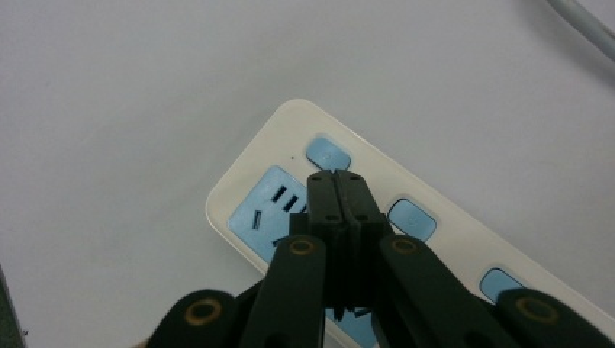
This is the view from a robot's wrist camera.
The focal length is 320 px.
how far away is the end blue button near 328,154 from the strip near 290,123
In inches, please. Digits only.
0.9

As seen in the photo, which lies farther from the camera: the point at 180,26 or the point at 585,279?
point at 180,26

distance camera the strip near 290,123
In inches, please. Digits only.
5.5

I want to know how far the end blue button near 328,154 is from the camera. In inches, please. Digits only.
5.3

Pick the nearer of the blue socket near 269,203 and the point at 129,167.
blue socket near 269,203

